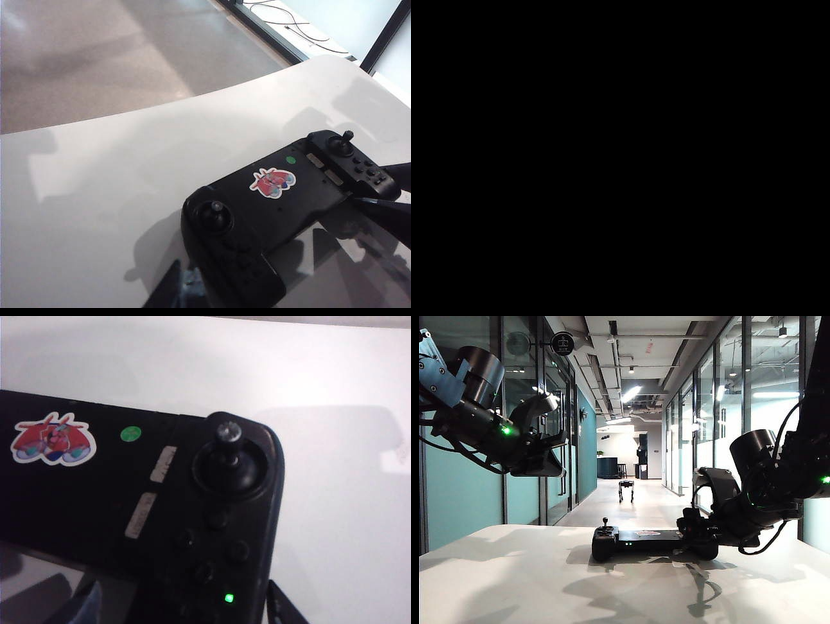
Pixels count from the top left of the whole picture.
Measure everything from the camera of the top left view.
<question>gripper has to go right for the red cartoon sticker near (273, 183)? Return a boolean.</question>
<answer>True</answer>
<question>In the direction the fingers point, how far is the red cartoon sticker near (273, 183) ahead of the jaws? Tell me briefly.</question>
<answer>Still 17.1 cm.</answer>
